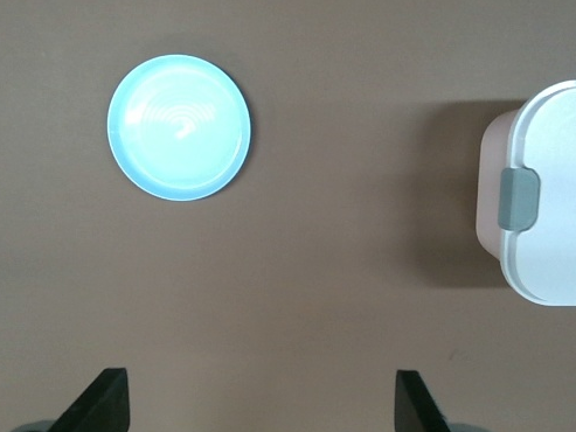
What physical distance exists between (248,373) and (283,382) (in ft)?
0.177

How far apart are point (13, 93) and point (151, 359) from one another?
1.342 feet

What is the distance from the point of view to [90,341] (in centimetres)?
65.5

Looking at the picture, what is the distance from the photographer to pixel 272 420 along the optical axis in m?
0.677

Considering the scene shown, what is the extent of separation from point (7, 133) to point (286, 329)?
466mm

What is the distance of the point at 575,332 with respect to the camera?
2.140 ft

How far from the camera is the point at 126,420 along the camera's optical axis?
151 millimetres

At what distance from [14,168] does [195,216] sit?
25.3 centimetres

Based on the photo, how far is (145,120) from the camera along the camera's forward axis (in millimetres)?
593

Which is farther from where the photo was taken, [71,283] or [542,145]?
[71,283]

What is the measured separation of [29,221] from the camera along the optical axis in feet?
2.049

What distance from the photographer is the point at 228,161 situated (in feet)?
1.974

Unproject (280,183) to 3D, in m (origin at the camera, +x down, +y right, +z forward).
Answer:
(-0.043, -0.009, 0.615)

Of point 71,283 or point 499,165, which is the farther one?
point 71,283

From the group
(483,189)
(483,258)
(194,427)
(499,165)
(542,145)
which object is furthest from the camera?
(194,427)

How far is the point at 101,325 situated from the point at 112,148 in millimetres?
256

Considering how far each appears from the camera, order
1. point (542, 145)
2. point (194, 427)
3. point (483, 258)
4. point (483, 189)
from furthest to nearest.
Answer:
1. point (194, 427)
2. point (483, 258)
3. point (483, 189)
4. point (542, 145)

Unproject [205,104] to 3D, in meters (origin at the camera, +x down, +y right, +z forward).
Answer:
(-0.144, -0.107, 0.589)

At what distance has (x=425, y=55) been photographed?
23.09 inches

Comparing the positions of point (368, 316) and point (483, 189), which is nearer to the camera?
point (483, 189)

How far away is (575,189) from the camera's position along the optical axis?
46.3cm

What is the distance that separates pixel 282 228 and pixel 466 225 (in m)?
0.256

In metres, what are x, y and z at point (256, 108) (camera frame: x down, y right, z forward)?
(-0.142, -0.041, 0.598)
